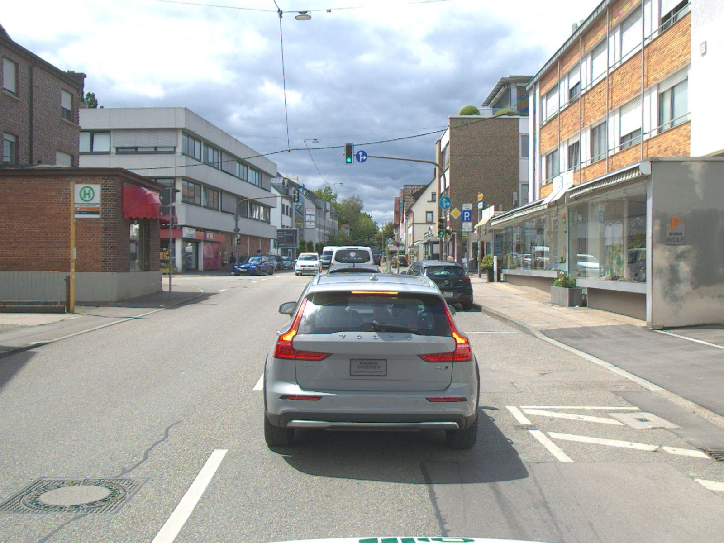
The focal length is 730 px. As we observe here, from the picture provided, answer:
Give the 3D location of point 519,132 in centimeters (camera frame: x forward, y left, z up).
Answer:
(5301, -1147, 967)

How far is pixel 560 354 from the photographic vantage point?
41.9 feet

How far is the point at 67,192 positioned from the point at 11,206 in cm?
188

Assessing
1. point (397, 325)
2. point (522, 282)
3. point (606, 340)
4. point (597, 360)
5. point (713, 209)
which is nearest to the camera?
point (397, 325)

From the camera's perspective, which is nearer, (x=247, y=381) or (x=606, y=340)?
(x=247, y=381)

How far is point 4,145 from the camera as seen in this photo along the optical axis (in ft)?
99.0

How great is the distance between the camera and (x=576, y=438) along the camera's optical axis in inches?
271

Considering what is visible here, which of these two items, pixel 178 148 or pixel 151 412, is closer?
pixel 151 412

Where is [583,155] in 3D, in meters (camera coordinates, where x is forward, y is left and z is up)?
(29.29, -8.93, 4.46)

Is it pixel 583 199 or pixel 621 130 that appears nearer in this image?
pixel 583 199

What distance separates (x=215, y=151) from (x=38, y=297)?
4400 cm

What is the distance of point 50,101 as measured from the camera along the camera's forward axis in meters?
34.3

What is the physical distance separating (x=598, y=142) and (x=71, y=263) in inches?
764

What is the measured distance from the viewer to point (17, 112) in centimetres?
3132

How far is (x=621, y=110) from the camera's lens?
82.0ft

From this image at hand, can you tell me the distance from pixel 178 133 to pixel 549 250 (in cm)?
3863

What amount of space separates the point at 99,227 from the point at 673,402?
2017 centimetres

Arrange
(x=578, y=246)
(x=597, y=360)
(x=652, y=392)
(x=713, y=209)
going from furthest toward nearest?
(x=578, y=246) > (x=713, y=209) > (x=597, y=360) > (x=652, y=392)

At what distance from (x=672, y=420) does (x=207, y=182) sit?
57.9 metres

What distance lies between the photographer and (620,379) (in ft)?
33.4

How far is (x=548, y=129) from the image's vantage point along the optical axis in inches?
1361

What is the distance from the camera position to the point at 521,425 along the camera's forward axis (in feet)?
24.8

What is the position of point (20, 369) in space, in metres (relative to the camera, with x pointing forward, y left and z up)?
(11.41, 5.27, -1.44)
